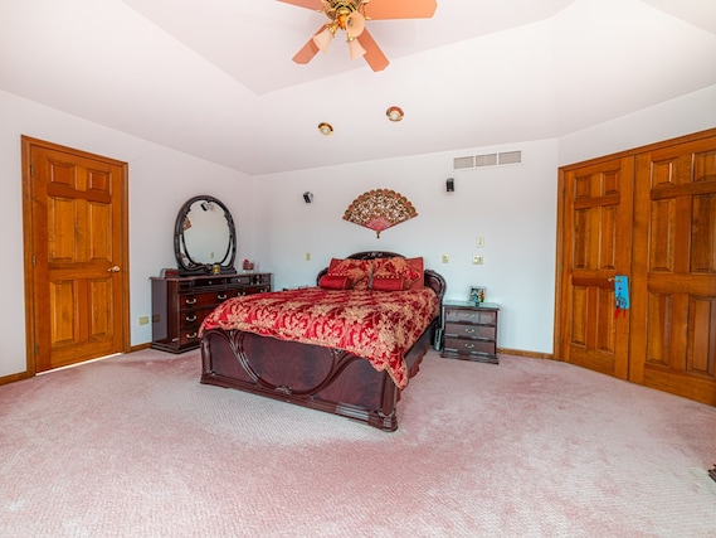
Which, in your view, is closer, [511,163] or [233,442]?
[233,442]

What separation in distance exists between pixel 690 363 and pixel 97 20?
5.56 meters

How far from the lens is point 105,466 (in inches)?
71.2

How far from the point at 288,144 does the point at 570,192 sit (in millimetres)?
3627

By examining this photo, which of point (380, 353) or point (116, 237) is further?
point (116, 237)

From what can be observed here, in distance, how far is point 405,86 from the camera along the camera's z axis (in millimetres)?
3348

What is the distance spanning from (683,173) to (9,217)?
19.9 ft

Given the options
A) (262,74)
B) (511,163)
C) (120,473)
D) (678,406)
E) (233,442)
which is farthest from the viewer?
(511,163)

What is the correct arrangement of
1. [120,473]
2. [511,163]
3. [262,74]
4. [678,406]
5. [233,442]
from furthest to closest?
[511,163]
[262,74]
[678,406]
[233,442]
[120,473]

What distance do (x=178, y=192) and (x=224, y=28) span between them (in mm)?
2522

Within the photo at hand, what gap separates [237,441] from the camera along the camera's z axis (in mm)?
2100

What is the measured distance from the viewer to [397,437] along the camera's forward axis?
217 centimetres

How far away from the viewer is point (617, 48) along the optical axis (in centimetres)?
266

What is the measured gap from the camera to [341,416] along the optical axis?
2.43 metres

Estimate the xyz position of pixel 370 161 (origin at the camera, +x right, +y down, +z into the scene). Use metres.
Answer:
(0.18, -1.59, 4.84)

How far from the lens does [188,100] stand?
349 cm

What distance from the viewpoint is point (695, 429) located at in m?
2.34

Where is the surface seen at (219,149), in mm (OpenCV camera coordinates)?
(-1971, -1697, 4586)

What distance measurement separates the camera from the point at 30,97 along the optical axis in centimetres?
301

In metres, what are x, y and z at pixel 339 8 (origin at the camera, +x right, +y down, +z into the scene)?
(-0.12, -1.59, 1.98)

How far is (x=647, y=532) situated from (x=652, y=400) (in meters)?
1.84

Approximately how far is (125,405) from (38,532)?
128 centimetres

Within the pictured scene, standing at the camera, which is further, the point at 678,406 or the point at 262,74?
the point at 262,74
